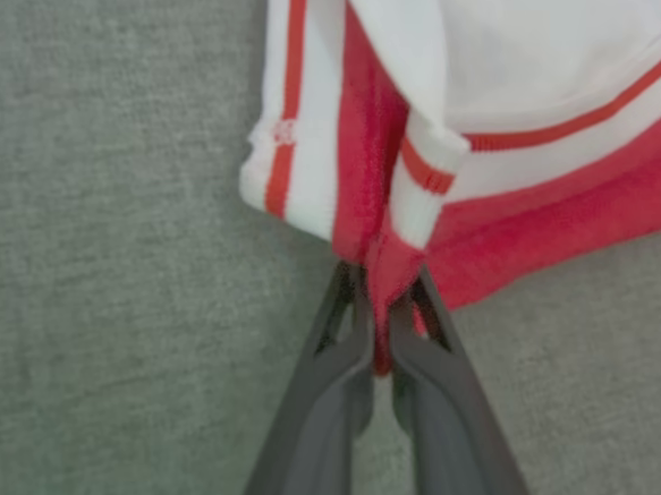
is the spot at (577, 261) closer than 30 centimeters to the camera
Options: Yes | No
Yes
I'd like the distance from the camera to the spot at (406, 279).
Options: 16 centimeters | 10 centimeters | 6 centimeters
10 centimeters
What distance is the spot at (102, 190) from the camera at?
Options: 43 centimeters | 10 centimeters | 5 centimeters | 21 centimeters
10 centimeters
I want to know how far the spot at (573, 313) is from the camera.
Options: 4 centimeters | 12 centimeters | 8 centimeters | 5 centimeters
12 centimeters
